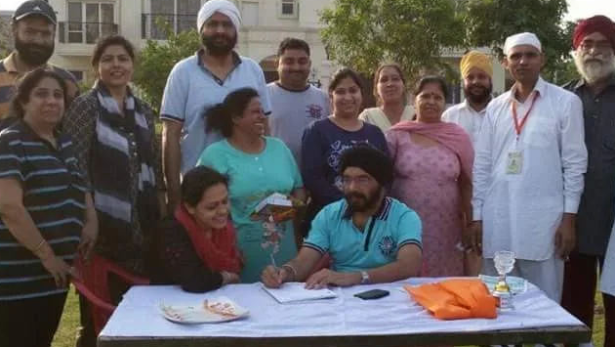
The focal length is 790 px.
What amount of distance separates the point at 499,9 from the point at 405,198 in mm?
20829

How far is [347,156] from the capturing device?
4.17m

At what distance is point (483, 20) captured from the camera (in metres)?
24.8

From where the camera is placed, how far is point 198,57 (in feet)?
16.6

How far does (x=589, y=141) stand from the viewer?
4.93 meters

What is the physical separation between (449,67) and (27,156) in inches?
897

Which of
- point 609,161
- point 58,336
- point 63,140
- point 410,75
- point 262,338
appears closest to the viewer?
point 262,338

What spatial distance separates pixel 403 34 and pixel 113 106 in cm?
2089

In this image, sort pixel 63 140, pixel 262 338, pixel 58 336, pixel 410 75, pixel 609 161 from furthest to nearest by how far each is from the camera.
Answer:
pixel 410 75 > pixel 58 336 > pixel 609 161 > pixel 63 140 > pixel 262 338

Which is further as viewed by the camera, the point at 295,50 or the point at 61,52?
the point at 61,52

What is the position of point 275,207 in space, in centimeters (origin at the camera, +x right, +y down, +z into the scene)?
(-18, 19, 446)

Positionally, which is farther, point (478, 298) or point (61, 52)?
point (61, 52)

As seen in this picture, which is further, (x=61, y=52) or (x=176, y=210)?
(x=61, y=52)

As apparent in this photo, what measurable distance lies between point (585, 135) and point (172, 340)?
303cm

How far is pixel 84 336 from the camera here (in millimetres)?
4695

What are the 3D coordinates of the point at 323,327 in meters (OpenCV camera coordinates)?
(0.07, 0.64, 3.29)

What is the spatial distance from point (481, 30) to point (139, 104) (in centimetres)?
2168

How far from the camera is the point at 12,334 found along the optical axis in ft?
12.6

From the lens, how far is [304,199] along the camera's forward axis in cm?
475

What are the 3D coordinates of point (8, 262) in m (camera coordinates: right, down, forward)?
(-1.38, 0.41, 3.78)

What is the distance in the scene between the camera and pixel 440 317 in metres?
3.41

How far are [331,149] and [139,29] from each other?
99.6ft

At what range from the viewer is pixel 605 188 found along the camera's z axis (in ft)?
15.7
